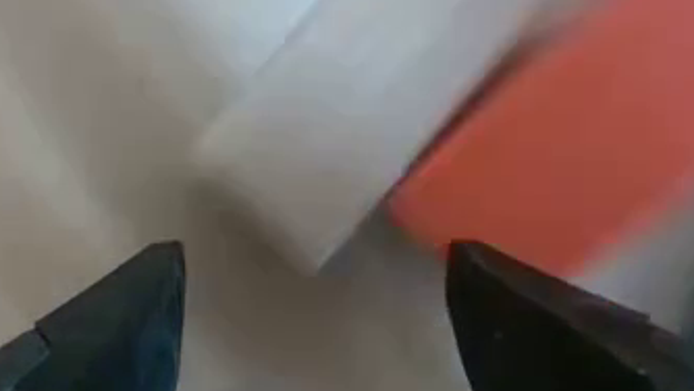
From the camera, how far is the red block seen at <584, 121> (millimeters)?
116 millimeters
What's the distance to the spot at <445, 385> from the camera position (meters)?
0.142 meters
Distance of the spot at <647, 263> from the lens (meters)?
0.145 meters
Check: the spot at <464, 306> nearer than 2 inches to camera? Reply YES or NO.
NO
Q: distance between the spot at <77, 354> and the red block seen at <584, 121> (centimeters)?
8.7 centimeters
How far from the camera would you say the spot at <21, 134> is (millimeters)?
132 millimeters
